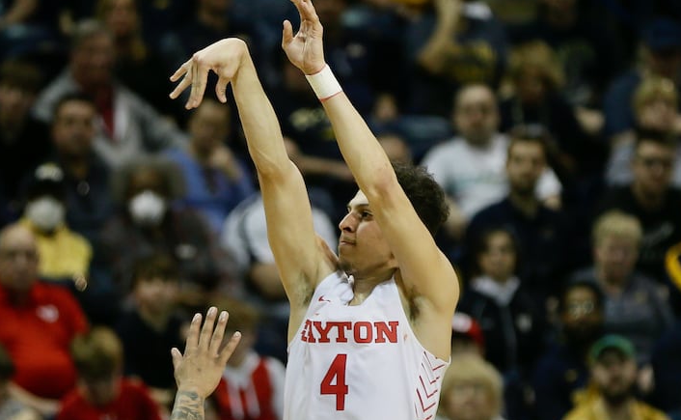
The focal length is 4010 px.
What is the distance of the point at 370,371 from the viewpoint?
1258cm

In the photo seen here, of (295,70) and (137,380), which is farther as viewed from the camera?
(295,70)

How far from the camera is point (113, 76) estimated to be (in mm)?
26481

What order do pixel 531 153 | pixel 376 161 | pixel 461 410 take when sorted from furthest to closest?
pixel 531 153 → pixel 461 410 → pixel 376 161

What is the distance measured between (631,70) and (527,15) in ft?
11.9

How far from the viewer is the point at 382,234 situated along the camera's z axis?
1264 cm

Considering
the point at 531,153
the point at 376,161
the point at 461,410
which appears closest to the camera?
the point at 376,161

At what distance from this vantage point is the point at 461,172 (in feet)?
86.8

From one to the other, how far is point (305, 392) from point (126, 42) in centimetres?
1438

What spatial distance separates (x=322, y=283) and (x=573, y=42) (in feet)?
55.4

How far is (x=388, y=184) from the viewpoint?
482 inches

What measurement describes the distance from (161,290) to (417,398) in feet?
32.7

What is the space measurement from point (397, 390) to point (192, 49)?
14756 millimetres

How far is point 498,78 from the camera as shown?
94.2 ft

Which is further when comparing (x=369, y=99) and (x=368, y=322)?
(x=369, y=99)

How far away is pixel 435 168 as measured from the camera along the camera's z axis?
2634cm

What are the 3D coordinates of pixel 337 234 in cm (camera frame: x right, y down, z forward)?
(-2, 15, 2474)

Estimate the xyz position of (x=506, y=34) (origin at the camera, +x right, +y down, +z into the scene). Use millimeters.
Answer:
(1235, -1303, 29814)

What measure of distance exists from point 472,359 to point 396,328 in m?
8.87

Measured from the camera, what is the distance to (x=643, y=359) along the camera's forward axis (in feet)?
77.1

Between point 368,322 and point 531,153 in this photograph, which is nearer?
point 368,322

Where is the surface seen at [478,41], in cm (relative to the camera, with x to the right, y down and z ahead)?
(99, -121, 2869)

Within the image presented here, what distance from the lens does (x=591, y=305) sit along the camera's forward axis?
23.2m
